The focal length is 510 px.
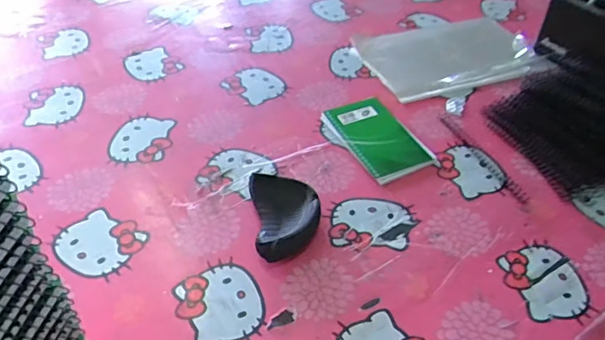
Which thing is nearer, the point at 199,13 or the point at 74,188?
the point at 74,188

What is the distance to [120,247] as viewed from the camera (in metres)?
0.50

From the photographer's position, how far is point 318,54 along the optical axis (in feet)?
2.50

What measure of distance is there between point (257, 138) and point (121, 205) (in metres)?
0.17

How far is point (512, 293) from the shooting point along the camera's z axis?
0.48m

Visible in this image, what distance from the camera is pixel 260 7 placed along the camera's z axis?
0.86 metres

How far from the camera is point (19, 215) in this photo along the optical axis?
0.811 ft

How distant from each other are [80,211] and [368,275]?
0.997ft

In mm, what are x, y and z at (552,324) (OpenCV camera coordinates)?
(225, 139, 461)

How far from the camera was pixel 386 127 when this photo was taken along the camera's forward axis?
0.64 metres

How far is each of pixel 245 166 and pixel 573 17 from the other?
51.8cm

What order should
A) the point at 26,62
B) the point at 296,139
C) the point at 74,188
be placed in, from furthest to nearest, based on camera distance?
the point at 26,62, the point at 296,139, the point at 74,188

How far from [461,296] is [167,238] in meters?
0.29

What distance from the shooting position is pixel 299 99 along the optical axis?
0.69 m

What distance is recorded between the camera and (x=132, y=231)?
0.52m

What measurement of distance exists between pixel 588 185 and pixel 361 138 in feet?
0.84

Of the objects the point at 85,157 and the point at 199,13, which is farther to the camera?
the point at 199,13

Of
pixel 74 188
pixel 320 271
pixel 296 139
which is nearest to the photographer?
pixel 320 271

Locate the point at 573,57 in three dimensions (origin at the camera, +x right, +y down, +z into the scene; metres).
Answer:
(0.357, -0.148, 0.675)

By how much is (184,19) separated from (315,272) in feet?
1.68

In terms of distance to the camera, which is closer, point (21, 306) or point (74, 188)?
point (21, 306)

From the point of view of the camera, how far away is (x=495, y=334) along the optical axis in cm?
45.0

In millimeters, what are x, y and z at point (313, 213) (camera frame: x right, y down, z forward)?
(11, 44, 518)
